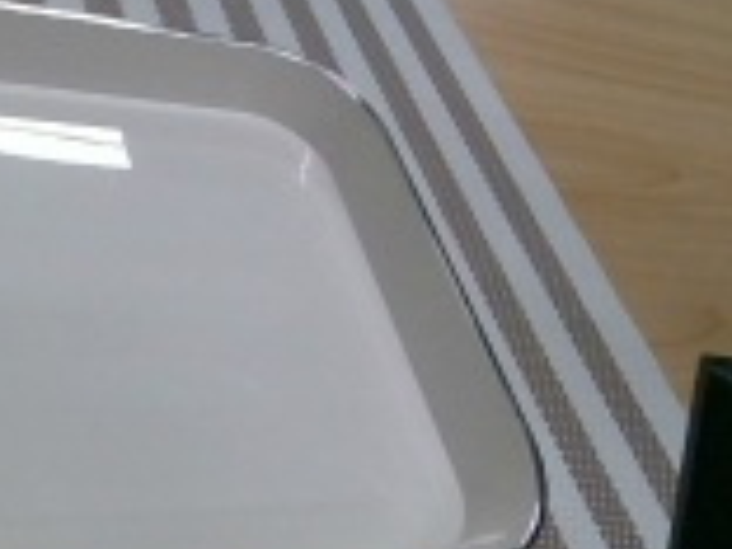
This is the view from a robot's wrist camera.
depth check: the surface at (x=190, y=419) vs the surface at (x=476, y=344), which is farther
surface at (x=476, y=344)
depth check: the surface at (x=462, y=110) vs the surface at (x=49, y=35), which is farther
surface at (x=462, y=110)
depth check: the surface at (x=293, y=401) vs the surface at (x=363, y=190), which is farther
surface at (x=363, y=190)
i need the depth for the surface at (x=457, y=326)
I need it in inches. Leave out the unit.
9.5
